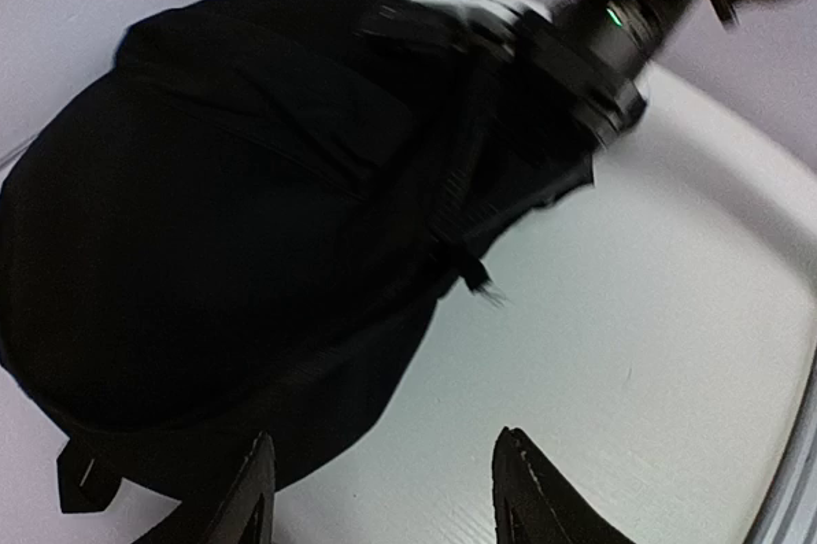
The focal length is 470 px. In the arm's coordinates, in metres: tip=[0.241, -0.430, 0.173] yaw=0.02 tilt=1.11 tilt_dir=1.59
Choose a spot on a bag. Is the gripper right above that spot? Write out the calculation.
Bag: at (232, 235)
Where the gripper would land: (390, 493)
Offset right in the image ≈ -0.078 m
Offset up in the image ≈ 0.110 m
Image right, in the arm's axes = (cos(yaw), sin(yaw)) = (cos(0.02), sin(0.02)) = (1.000, 0.020)
Image up, in the arm's axes = (-sin(yaw), cos(yaw)) = (-0.020, 1.000)
Move = offset right × image right + offset up × image up = -0.078 × (1.000, 0.020) + 0.110 × (-0.020, 1.000) = (-0.080, 0.108) m
Goal = tip + move = (0.241, -0.430) + (-0.080, 0.108) = (0.161, -0.322) m
Distance to move = √((-0.080)² + 0.108²) = 0.134 m
Lined up (within 0.02 m)? 0.134 ≥ 0.02, so no
